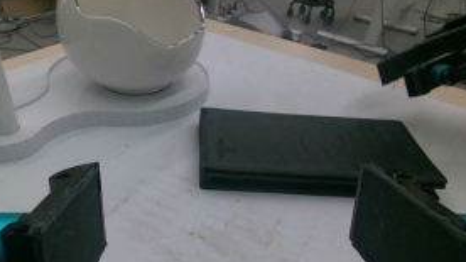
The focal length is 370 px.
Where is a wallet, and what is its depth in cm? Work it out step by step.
Location: (269, 152)
Opposite edges: (200, 148), (431, 160)
Size in the image = sqrt((431 - 200)^2 + (160 - 148)^2) = 231 px
Actual size: about 18.5 cm
Depth = focal length * actual size / size in the image = 370 * 18.5 / 231 = 29.6 cm
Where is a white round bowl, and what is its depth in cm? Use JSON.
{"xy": [142, 17], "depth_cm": 39.0}
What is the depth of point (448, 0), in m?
3.48
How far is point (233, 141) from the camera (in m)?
0.29
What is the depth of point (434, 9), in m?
3.36
